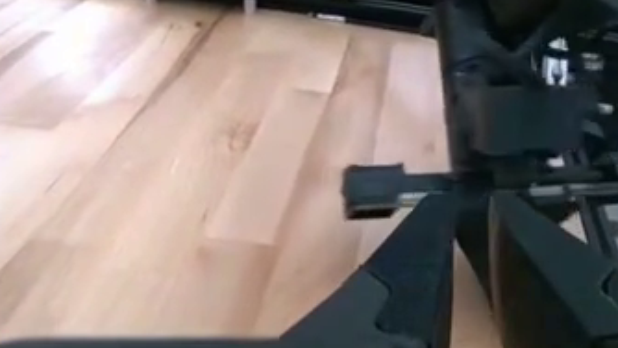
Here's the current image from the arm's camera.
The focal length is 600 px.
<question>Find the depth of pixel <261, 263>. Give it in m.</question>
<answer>Approximately 0.363 m.</answer>
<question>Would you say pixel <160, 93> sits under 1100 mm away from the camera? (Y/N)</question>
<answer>Y.</answer>
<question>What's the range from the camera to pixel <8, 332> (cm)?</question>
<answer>Approximately 32.6 cm.</answer>
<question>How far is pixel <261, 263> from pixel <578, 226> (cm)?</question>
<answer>Approximately 21.0 cm.</answer>
